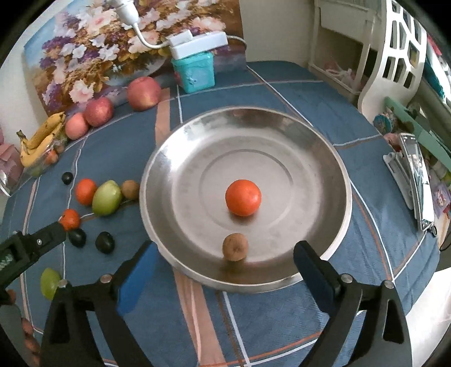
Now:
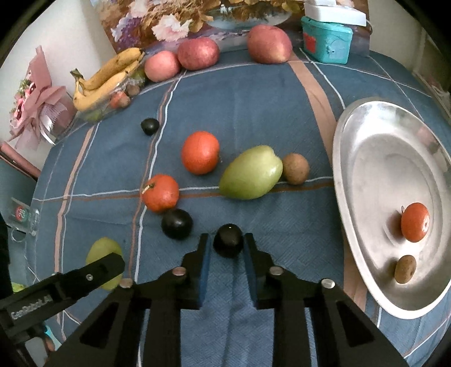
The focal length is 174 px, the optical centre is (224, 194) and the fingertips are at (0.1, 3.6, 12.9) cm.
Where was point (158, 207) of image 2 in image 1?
[68, 228]
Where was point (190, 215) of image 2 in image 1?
[84, 230]
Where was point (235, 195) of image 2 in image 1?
[99, 213]
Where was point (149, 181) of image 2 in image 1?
[63, 214]
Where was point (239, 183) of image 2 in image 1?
[97, 206]
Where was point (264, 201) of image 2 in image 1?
[118, 214]
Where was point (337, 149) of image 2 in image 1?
[146, 172]
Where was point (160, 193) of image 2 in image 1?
[67, 219]
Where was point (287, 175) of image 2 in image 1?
[124, 195]
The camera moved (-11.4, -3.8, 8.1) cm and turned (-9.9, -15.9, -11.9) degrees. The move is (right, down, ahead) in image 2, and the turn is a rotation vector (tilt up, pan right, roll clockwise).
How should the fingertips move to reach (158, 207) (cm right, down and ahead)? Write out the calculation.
In image 1: (68, 228)
Lens distortion: significant, but it mostly cancels in the depth
Without the rotation = (68, 228) rotated by (9.9, 15.9, 11.9) degrees = (139, 172)
Shift in y = 172 - 207 = -35 px
Pixels from centre = 172 - 194 = -22 px
Depth = (focal length · move down - pixels from centre · move ahead) / shift = (174 · (-3.8) - (-22) · 8.1) / (-35) = (-661.2 - (-178.2)) / (-35) = -483 / (-35) = 13.8 cm
Right of the camera ≈ -5.5 cm
Down from the camera ≈ 1.1 cm
Offset = (right, down, depth) - fingertips = (-5.5, 1.1, 13.8) - (0.1, 3.6, 12.9) = (-5.6, -2.5, 0.9) cm
Between the fingers? no
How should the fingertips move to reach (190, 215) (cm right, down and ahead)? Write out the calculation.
In image 1: (84, 230)
Lens distortion: too large to triangulate
Estimated depth ≈ 15.6 cm
Right of the camera = (x - centre x) · depth / focal length = (190 - 224) · 15.6 / 174 = -3.0 cm
Down from the camera = (y - centre y) · depth / focal length = (215 - 194) · 15.6 / 174 = 1.9 cm
Offset = (right, down, depth) - fingertips = (-3.0, 1.9, 15.6) - (0.1, 3.6, 12.9) = (-3.1, -1.7, 2.7) cm
Between the fingers? no
